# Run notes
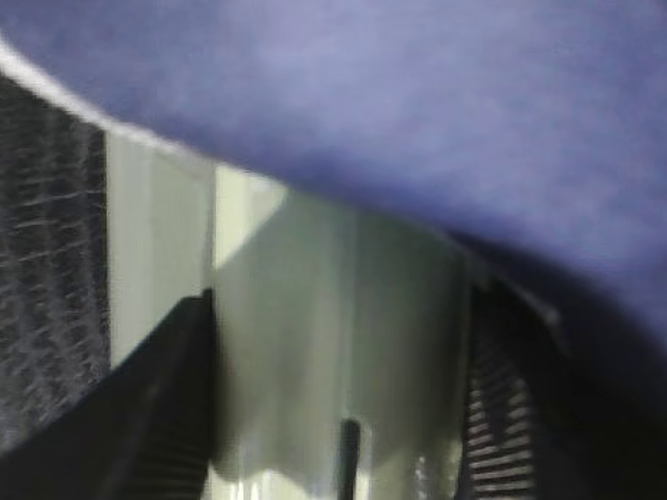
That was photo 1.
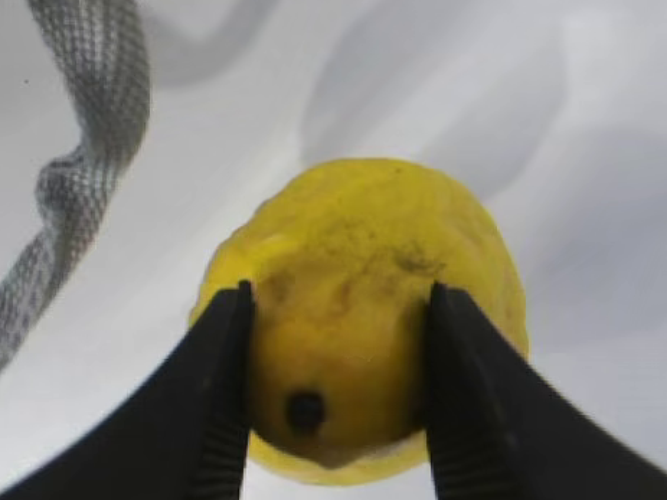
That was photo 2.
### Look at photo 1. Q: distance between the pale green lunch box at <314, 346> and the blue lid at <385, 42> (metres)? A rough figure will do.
About 0.04 m.

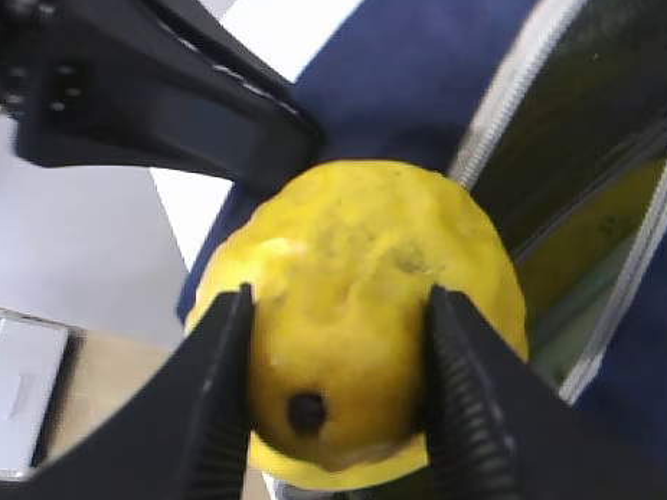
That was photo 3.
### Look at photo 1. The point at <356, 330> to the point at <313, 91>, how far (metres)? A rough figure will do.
Best guess: 0.03 m.

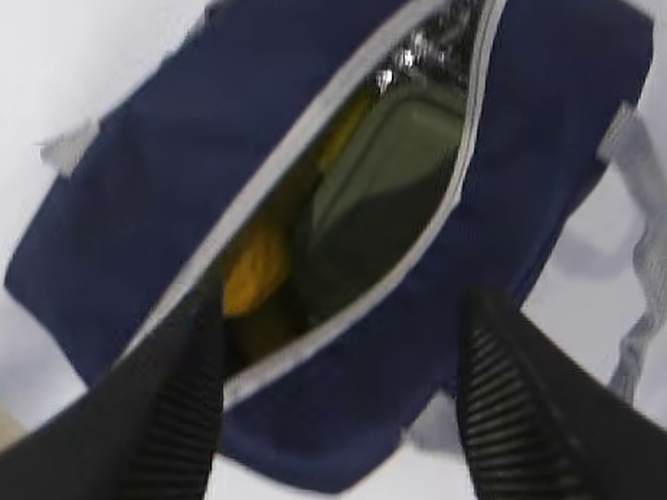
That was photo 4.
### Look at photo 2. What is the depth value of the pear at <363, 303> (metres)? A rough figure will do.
Estimated at 0.11 m.

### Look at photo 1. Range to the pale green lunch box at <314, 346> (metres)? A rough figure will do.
I'd say 0.10 m.

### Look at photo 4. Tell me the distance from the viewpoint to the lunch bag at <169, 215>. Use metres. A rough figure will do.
Maybe 0.24 m.

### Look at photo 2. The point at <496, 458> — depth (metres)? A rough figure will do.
The camera is 0.08 m from the point at <496, 458>.

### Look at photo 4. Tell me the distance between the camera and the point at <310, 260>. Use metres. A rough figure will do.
It's about 0.38 m away.

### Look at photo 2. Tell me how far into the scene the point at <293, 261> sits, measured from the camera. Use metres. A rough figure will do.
It's roughly 0.11 m from the lens.

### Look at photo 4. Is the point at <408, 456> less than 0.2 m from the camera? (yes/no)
no

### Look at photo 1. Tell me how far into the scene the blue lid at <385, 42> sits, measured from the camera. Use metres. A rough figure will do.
The blue lid at <385, 42> sits about 0.08 m away.

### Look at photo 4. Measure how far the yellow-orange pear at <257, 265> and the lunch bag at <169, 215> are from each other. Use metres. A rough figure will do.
It's about 0.11 m.

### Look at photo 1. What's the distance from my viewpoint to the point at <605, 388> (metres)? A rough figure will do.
0.09 m or so.

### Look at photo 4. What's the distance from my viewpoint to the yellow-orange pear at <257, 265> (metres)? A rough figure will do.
The depth is 0.34 m.

